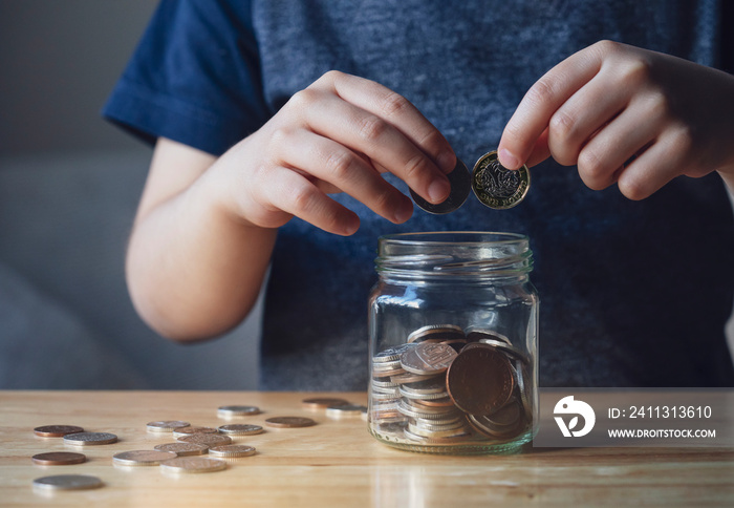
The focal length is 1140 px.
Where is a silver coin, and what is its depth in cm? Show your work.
Location: (67, 482)
Edges: (34, 483), (101, 482)
Span in pixels = sqrt((101 - 34)**2 + (483 - 482)**2) = 67 px
True span ~ 2.4 cm
Distance = focal length * true span / span in pixels = 1140 * 2.4 / 67 = 40.8 cm
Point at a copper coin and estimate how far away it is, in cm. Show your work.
Location: (480, 380)
Edges: (474, 414), (486, 345)
Span in pixels = sqrt((486 - 474)**2 + (414 - 345)**2) = 70 px
True span ~ 2.6 cm
Distance = focal length * true span / span in pixels = 1140 * 2.6 / 70 = 42.3 cm
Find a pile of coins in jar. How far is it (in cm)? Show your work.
Location: (451, 387)
Edges: (371, 392), (531, 383)
Span in pixels = sqrt((531 - 371)**2 + (392 - 383)**2) = 160 px
True span ~ 6.1 cm
Distance = focal length * true span / span in pixels = 1140 * 6.1 / 160 = 43.5 cm
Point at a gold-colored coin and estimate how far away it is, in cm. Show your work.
Location: (193, 465)
Edges: (160, 465), (225, 464)
Span in pixels = sqrt((225 - 160)**2 + (465 - 464)**2) = 65 px
True span ~ 2.4 cm
Distance = focal length * true span / span in pixels = 1140 * 2.4 / 65 = 42.1 cm
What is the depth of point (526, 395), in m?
0.445
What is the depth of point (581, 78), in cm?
44.4
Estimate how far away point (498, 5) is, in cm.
63.3
